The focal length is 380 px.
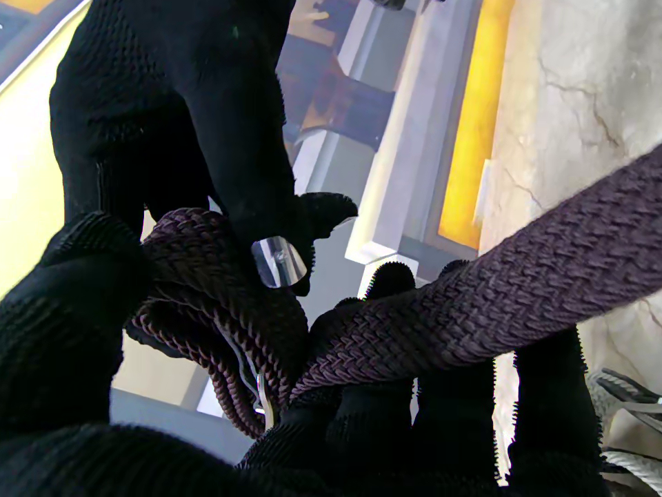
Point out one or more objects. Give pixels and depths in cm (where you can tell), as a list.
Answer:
- small coil (219, 304): 11.2 cm
- dark braided belt (549, 275)

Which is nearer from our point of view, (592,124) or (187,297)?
(187,297)

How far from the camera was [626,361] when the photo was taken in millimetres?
203

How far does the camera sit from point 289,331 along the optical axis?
0.119 metres

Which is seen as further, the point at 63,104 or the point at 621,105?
the point at 621,105

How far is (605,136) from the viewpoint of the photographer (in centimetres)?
28.7

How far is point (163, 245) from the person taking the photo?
108 millimetres

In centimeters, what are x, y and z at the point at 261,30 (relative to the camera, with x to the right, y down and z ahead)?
(-1.8, -5.7, 10.2)

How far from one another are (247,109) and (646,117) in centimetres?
28.4

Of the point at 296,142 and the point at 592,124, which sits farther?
the point at 296,142

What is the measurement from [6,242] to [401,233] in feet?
1.467

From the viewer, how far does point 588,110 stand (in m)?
0.325

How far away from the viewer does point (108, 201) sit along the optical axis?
138 mm

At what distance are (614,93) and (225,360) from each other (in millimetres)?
350

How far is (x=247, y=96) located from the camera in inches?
3.88

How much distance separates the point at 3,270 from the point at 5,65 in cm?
27.6

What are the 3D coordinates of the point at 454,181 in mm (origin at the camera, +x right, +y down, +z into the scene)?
(186, -100, 557)

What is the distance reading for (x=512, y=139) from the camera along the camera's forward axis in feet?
1.676
